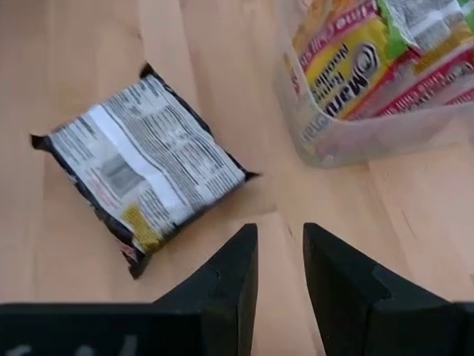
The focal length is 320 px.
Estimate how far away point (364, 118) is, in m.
0.225
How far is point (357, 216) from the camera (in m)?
0.268
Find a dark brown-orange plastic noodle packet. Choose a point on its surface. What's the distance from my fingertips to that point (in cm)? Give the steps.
Where the fingertips would meet: pixel (286, 236), depth ≈ 10.9 cm
Dark brown-orange plastic noodle packet: pixel (138, 153), depth ≈ 23.4 cm
Ahead = object depth − fingertip depth = 23.4 − 10.9 = 12.5 cm
Right of the fingertips ≈ -9.5 cm
Down from the fingertips ≈ -3.9 cm
Distance = √(ahead² + right² + down²) = √(12.5² + (-9.5)² + (-3.9)²) = 16.2 cm
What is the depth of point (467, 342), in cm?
3.5
